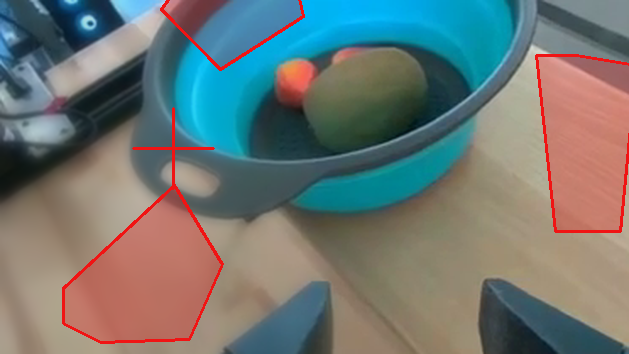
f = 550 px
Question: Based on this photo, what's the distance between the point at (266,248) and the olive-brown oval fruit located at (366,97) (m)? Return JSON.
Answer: {"answer_m": 0.240}

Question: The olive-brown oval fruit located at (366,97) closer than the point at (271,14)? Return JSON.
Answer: {"answer": true}

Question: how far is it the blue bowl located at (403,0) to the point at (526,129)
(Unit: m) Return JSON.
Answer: {"answer_m": 0.114}

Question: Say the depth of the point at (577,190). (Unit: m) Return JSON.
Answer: {"answer_m": 0.278}

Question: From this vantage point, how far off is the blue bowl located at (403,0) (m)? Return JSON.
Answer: {"answer_m": 0.353}

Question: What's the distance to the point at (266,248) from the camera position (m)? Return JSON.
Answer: {"answer_m": 0.496}

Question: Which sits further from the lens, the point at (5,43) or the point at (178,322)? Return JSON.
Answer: {"answer": "point at (5,43)"}

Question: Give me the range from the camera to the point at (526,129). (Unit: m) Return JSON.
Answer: {"answer_m": 0.313}

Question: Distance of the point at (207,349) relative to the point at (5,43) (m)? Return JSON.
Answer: {"answer_m": 2.018}

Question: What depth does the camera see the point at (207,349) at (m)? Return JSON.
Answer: {"answer_m": 0.446}

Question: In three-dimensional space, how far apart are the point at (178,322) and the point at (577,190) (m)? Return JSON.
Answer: {"answer_m": 0.337}

